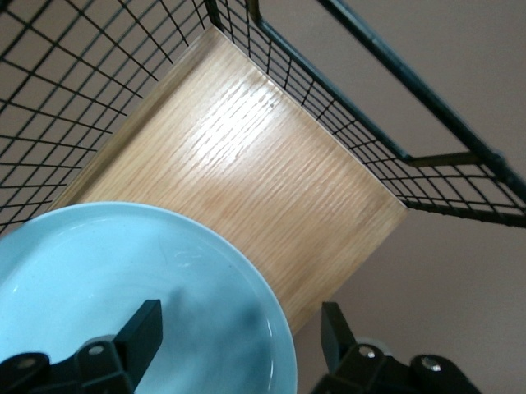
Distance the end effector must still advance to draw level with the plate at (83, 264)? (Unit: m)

0.014m

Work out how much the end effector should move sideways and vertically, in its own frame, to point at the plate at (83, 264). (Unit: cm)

left by 8.9cm, up by 2.2cm

